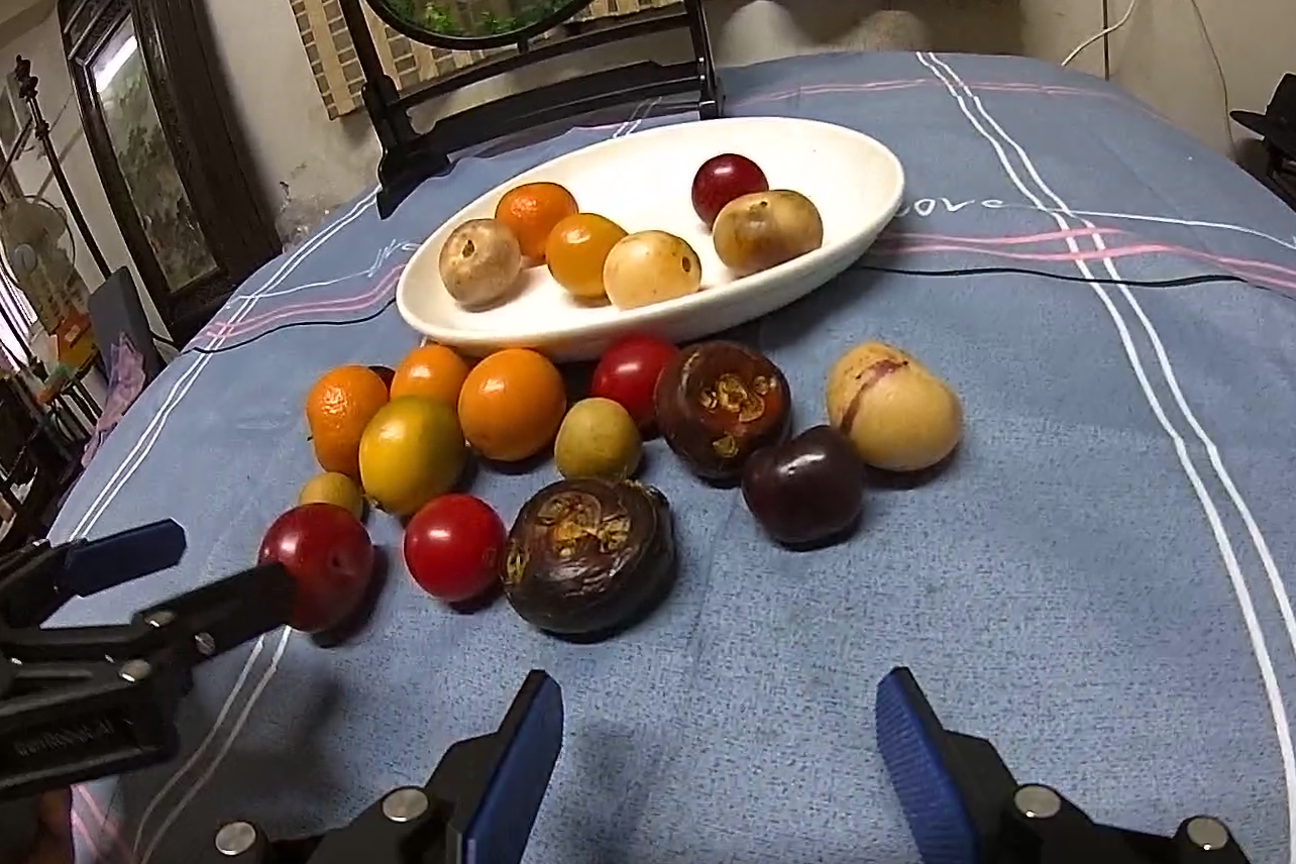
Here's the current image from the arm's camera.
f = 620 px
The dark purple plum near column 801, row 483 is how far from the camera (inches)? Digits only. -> 6.0
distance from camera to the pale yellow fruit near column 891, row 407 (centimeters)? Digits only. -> 15.3
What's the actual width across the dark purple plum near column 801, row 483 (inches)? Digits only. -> 1.2
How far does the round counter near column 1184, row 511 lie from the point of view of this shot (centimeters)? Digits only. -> 14.3
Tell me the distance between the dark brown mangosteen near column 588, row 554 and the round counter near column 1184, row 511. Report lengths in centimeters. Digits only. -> 16.5
